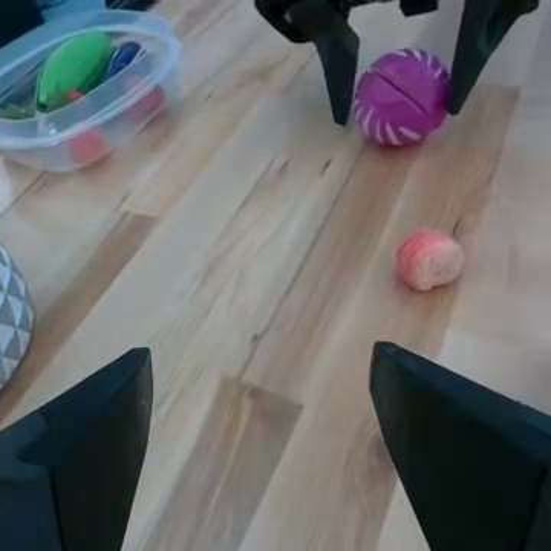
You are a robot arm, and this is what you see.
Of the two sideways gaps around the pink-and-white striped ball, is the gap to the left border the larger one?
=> yes
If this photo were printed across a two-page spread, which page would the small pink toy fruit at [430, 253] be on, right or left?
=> right
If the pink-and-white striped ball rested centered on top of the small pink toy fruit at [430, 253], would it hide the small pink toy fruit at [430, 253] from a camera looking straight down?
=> yes
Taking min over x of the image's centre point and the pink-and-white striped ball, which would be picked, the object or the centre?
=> the centre
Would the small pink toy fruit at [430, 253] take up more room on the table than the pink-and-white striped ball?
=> no
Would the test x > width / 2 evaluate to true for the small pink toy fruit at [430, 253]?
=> yes
